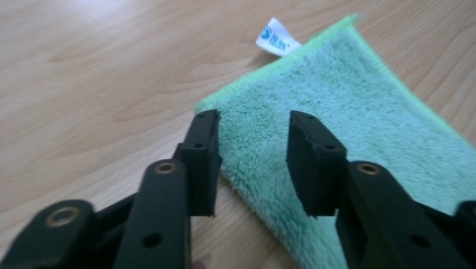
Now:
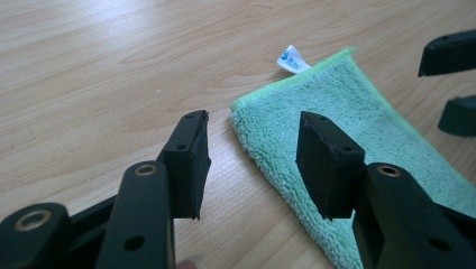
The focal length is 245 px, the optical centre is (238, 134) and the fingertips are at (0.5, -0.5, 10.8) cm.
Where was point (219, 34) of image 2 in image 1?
[182, 11]
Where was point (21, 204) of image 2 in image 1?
out of view
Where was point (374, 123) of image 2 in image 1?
[386, 114]
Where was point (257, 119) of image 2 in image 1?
[229, 126]
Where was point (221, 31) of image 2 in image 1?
[185, 8]
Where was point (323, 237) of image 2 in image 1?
out of view
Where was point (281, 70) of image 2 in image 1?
[263, 52]
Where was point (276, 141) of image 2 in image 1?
[257, 153]
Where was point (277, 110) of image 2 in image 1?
[257, 110]
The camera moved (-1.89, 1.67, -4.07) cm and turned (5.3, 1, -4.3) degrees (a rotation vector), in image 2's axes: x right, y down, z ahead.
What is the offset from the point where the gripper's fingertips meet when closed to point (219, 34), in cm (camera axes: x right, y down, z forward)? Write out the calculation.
Same point in image 1: (182, 11)
Lens distortion: small
Without the rotation = (182, 11) rotated by (-5.3, -1, 4.3) degrees = (188, 34)
Parallax in x = 188 − 219 = -31 px
Pixels from centre = 188 − 238 = -50 px
Depth = (focal length × move right − pixels from centre × move ahead) / parallax = (245 × (-1.89) − (-50) × (-4.07)) / (-31) = (-463.05 − 203.5) / (-31) = -666.55 / (-31) = 21.5 cm
Right of the camera = (x − centre x) × depth / focal length = (219 − 238) × 21.5 / 245 = -1.7 cm
Down from the camera = (y − centre y) × depth / focal length = (34 − 134) × 21.5 / 245 = -8.8 cm
Offset = (right, down, depth) − fingertips = (-1.7, -8.8, 21.5) − (0.5, -0.5, 10.8) = (-2.2, -8.3, 10.7) cm
Would the fingertips close on that exact spot? no
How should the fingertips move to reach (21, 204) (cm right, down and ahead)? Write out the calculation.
Same point in image 1: out of view, so can't triangulate
Depth by eye ≈ 13.0 cm
Right of the camera = (x − centre x) × depth / focal length = (21 − 238) × 13.0 / 245 = -11.5 cm
Down from the camera = (y − centre y) × depth / focal length = (204 − 134) × 13.0 / 245 = 3.7 cm
Offset = (right, down, depth) − fingertips = (-11.5, 3.7, 13.0) − (0.5, -0.5, 10.8) = (-12.0, 4.2, 2.2) cm
Would the fingertips close on that exact spot? no
